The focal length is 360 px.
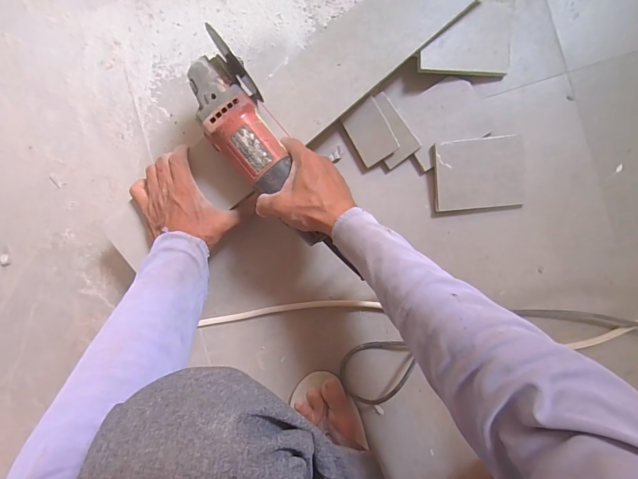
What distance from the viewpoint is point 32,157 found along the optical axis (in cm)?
55.2

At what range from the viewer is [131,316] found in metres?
0.329

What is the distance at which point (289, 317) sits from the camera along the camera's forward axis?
52.4 cm

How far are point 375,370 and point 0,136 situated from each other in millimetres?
675

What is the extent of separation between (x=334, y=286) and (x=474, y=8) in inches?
16.30

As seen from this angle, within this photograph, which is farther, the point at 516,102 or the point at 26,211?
the point at 26,211

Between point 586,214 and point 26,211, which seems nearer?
point 586,214

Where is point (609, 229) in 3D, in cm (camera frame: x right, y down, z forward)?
(38.3, -1.3, 46.9)

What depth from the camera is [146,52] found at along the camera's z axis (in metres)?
0.534

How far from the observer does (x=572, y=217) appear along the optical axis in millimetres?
474

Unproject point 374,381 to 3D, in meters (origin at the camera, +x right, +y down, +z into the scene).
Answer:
(0.080, 0.205, 0.512)

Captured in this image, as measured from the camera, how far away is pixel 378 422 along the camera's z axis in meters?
0.514

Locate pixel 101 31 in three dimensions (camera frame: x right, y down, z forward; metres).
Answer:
(-0.328, -0.314, 0.540)

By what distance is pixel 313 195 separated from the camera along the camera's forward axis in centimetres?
37.1

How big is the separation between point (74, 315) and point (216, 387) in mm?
475

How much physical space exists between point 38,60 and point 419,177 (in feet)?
1.986

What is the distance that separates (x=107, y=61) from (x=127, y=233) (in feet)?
0.907

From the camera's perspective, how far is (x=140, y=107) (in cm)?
53.8

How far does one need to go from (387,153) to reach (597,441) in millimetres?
370

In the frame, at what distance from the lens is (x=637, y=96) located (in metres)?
0.466

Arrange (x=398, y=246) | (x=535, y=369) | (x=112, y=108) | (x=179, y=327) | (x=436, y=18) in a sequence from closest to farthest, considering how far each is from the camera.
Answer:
1. (x=535, y=369)
2. (x=398, y=246)
3. (x=179, y=327)
4. (x=436, y=18)
5. (x=112, y=108)

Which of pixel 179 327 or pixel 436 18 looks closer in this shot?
pixel 179 327

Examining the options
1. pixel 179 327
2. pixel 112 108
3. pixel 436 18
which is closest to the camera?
pixel 179 327
